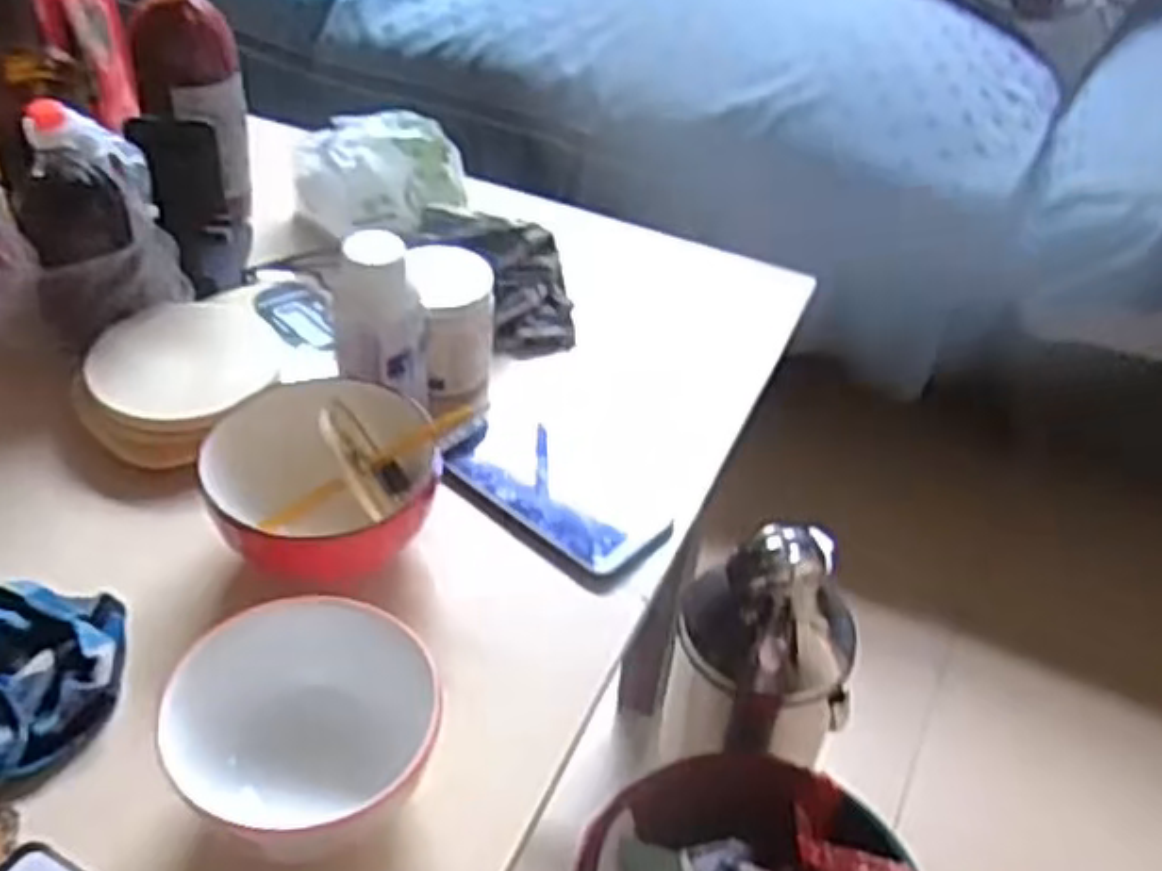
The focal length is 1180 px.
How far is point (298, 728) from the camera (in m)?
0.536
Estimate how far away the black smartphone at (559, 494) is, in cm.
74.9
